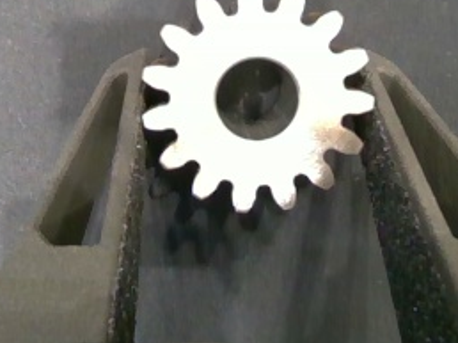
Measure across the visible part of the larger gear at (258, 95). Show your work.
Actual size ~ 3.6 cm
Opposite edges: (169, 95), (370, 95)
Size in the image = 370 - 169 = 201 px
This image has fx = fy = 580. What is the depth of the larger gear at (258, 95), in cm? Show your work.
Depth = focal length * actual size / size in the image = 580 * 3.6 / 201 = 10.4 cm
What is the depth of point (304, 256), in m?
0.133
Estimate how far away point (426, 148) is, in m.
0.097
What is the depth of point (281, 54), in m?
0.103
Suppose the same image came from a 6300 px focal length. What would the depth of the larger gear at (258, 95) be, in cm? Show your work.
Depth = focal length * actual size / size in the image = 6300 * 3.6 / 201 = 112.8 cm
